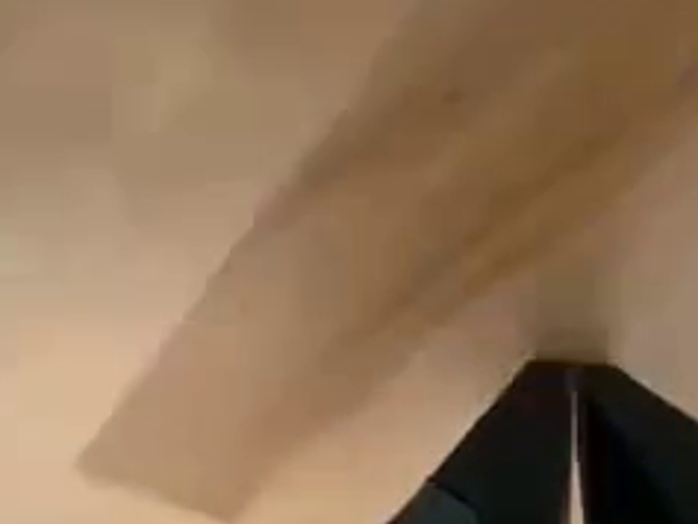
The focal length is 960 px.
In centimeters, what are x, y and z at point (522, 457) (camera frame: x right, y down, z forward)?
(1.4, 1.6, 7.8)

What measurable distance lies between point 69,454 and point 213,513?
18 mm

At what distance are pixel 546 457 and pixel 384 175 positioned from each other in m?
0.03

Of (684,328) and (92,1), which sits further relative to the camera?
(684,328)

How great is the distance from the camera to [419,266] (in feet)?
0.30

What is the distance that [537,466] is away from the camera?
0.08 metres

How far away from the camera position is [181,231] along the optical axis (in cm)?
9.0

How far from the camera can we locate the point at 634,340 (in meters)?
0.10

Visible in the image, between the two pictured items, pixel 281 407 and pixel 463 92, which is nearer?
pixel 463 92

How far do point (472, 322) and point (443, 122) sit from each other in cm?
2.4

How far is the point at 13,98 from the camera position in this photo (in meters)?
0.08

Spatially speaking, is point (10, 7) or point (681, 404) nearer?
point (10, 7)

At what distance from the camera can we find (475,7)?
7.7cm

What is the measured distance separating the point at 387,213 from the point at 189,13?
0.03m

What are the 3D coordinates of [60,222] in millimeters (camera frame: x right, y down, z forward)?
(-25, -4, 89)

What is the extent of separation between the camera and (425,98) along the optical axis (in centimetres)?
8.2

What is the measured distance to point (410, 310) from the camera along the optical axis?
97 millimetres

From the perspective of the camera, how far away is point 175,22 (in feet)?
0.26

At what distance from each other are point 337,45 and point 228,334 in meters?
0.03

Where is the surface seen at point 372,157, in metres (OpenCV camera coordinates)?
(0.002, -0.009, 0.085)
